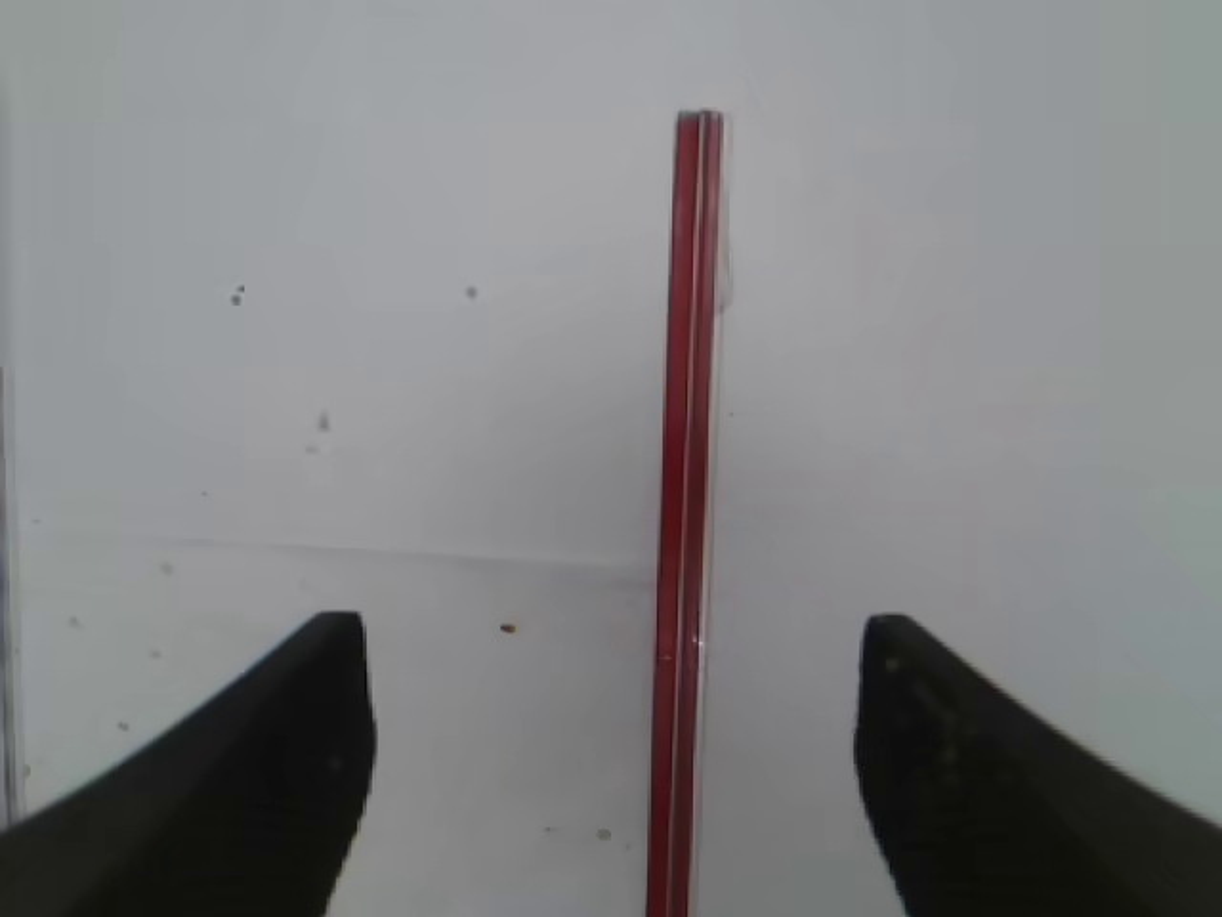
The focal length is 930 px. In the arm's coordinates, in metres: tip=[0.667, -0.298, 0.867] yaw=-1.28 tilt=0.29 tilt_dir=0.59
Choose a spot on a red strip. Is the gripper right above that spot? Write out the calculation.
Red strip: pixel (692, 497)
Where the gripper would land: (649, 528)
Error right in the picture ≈ 0.010 m
Error up in the picture ≈ 0.008 m
Picture right, in the arm's axes = (cos(yaw), sin(yaw)) = (cos(-1.28), sin(-1.28)) = (0.287, -0.958)
Picture up, in the arm's axes = (-sin(yaw), cos(yaw)) = (0.958, 0.287)
Move = error right * picture right + error up * picture up = 0.010 * (0.287, -0.958) + 0.008 * (0.958, 0.287) = (0.011, -0.007) m
Goal = tip + move = (0.667, -0.298) + (0.011, -0.007) = (0.678, -0.305) m
Distance to move = sqrt(0.011^2 + (-0.007)^2) = 0.013 m
Lined up (within 0.02 m)? 0.013 < 0.02, so yes
